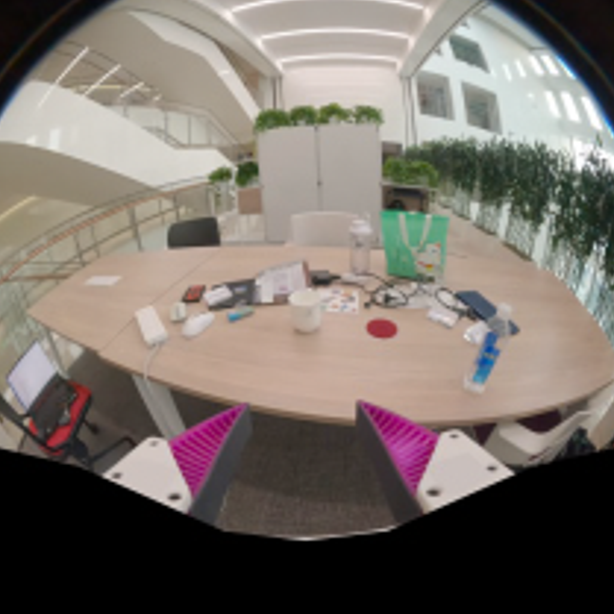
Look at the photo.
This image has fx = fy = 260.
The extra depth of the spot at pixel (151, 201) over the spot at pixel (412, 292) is 9.1 ft.
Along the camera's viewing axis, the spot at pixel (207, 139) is 15.6 ft out.
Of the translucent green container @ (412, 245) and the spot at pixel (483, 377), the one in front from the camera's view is the spot at pixel (483, 377).
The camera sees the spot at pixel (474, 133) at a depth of 13.2 ft.
